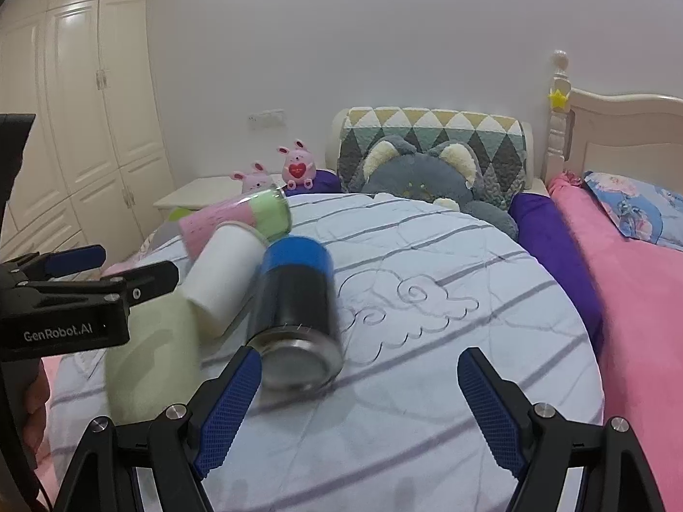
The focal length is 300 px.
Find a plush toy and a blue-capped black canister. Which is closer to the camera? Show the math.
Plush toy: at (300, 165), depth ≈ 90.4 cm
Blue-capped black canister: at (292, 326), depth ≈ 16.3 cm
Comparison: 16.3 < 90.4
Closer: blue-capped black canister
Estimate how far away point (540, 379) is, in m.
0.174
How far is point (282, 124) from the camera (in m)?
1.266
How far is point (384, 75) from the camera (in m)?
0.983
